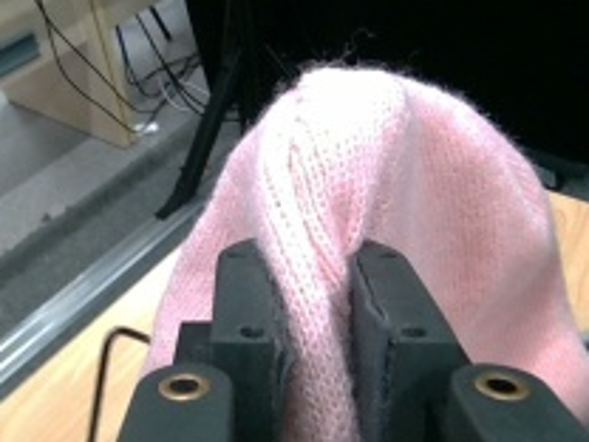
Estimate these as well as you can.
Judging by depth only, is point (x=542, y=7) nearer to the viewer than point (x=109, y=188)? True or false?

true

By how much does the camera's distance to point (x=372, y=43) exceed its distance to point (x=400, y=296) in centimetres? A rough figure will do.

around 136 centimeters

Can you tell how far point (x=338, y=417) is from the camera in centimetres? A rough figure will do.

around 9 centimeters

